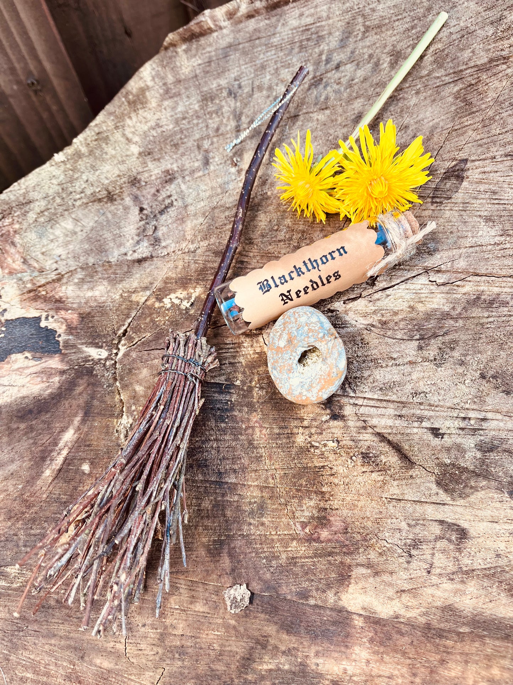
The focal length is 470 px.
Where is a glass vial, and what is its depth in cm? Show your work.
Pixel: (317, 271)
Edges: (222, 314), (434, 225)
Apparent span = sqrt((434 - 222)^2 + (314 - 225)^2) = 230 px
Physical span ≈ 8.4 cm
Depth = focal length * physical span / apparent span = 470 * 8.4 / 230 = 17.2 cm
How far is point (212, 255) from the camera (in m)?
0.191
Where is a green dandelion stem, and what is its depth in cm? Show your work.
Pixel: (403, 72)
Edges: (341, 153), (447, 13)
Apparent span = sqrt((447 - 341)^2 + (153 - 13)^2) = 176 px
Physical span ≈ 6.9 cm
Depth = focal length * physical span / apparent span = 470 * 6.9 / 176 = 18.4 cm
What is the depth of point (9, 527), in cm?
16.8
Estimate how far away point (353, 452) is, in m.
0.166
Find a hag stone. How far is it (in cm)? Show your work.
Pixel: (306, 356)
Edges: (297, 307), (314, 402)
Apparent span = sqrt((314 - 297)^2 + (402 - 307)^2) = 97 px
Physical span ≈ 3.3 cm
Depth = focal length * physical span / apparent span = 470 * 3.3 / 97 = 16.0 cm
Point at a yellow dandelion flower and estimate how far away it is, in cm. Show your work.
Pixel: (380, 175)
Edges: (341, 211), (420, 140)
Apparent span = sqrt((420 - 341)^2 + (211 - 140)^2) = 106 px
Physical span ≈ 3.8 cm
Depth = focal length * physical span / apparent span = 470 * 3.8 / 106 = 16.8 cm
